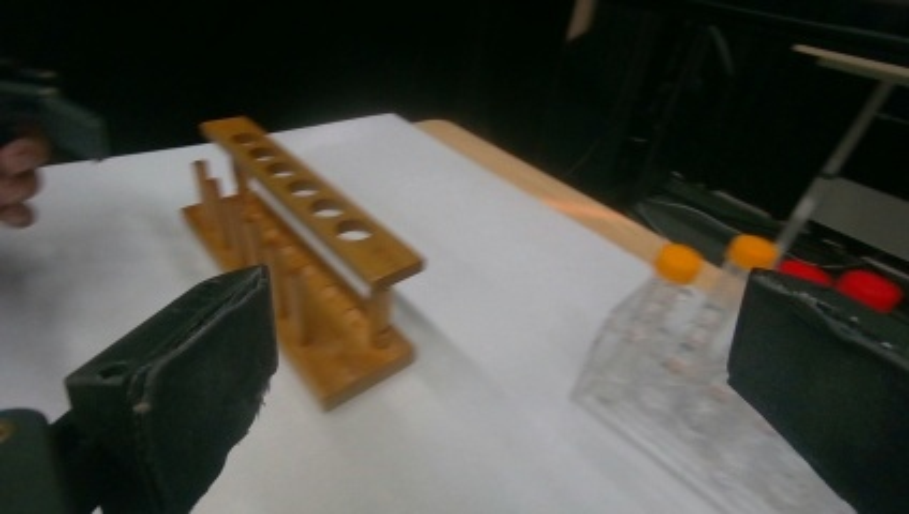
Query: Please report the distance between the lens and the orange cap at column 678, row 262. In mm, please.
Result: It's roughly 226 millimetres from the lens.
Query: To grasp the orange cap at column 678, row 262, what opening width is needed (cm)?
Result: About 2.1 centimetres, judging by the image.
